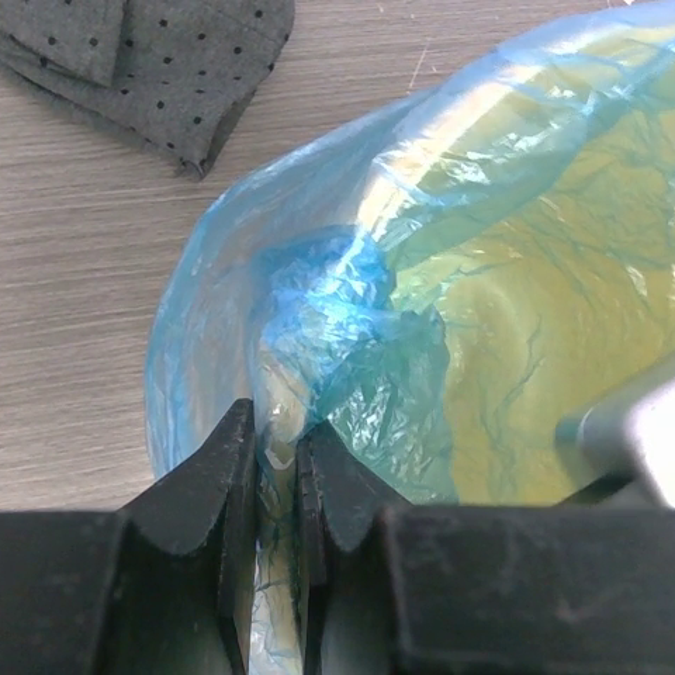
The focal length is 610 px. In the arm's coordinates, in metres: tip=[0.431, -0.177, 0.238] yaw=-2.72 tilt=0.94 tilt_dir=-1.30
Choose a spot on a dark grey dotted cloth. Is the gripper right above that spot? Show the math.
Dark grey dotted cloth: pixel (151, 66)
Spot straight below the gripper: (206, 389)
Offset right in the image ≈ -0.034 m
Offset up in the image ≈ 0.174 m
Image right, in the arm's axes = (cos(yaw), sin(yaw)) = (cos(-2.72), sin(-2.72)) = (-0.912, -0.409)
Image up, in the arm's axes = (-sin(yaw), cos(yaw)) = (0.409, -0.912)
Move = offset right × image right + offset up × image up = -0.034 × (-0.912, -0.409) + 0.174 × (0.409, -0.912) = (0.102, -0.145) m
Goal = tip + move = (0.431, -0.177) + (0.102, -0.145) = (0.533, -0.322) m
Distance to move = √(0.102² + (-0.145)²) = 0.177 m
Lined up (within 0.02 m)? 0.177 ≥ 0.02, so no
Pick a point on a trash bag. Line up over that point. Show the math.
Trash bag: pixel (606, 203)
Spot straight below the gripper: (206, 389)
Offset right in the image ≈ 0.142 m
Offset up in the image ≈ 0.075 m
Image right, in the arm's axes = (cos(yaw), sin(yaw)) = (cos(-2.72), sin(-2.72)) = (-0.912, -0.409)
Image up, in the arm's axes = (-sin(yaw), cos(yaw)) = (0.409, -0.912)
Move = offset right × image right + offset up × image up = 0.142 × (-0.912, -0.409) + 0.075 × (0.409, -0.912) = (-0.099, -0.126) m
Goal = tip + move = (0.431, -0.177) + (-0.099, -0.126) = (0.332, -0.303) m
Distance to move = √((-0.099)² + (-0.126)²) = 0.160 m
Lined up to begin with (within 0.02 m)? 0.160 ≥ 0.02, so no
